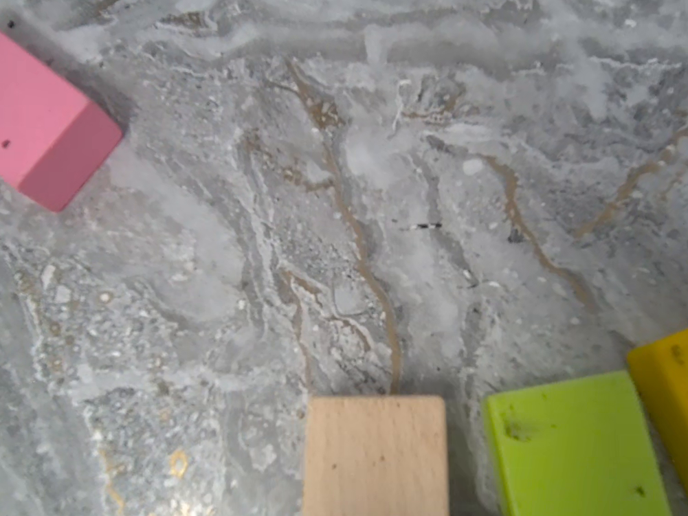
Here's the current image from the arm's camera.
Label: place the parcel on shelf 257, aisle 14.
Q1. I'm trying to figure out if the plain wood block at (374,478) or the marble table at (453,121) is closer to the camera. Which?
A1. the plain wood block

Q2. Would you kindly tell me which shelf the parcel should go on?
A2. The parcel should go on shelf 257.

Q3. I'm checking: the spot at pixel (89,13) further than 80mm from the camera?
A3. yes

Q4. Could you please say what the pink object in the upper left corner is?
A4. A pink block.

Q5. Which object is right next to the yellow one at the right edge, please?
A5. The lime green block.

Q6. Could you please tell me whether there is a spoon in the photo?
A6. No, there isn't.

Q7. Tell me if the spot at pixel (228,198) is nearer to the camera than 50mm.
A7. no

